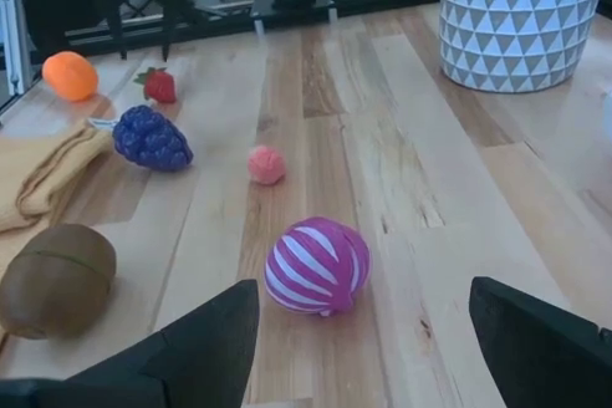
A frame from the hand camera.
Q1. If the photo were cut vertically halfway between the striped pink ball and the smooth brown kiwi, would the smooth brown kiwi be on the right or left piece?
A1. left

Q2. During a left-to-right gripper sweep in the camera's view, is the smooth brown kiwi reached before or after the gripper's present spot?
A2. before

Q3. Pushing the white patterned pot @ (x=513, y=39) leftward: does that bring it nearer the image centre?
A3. yes

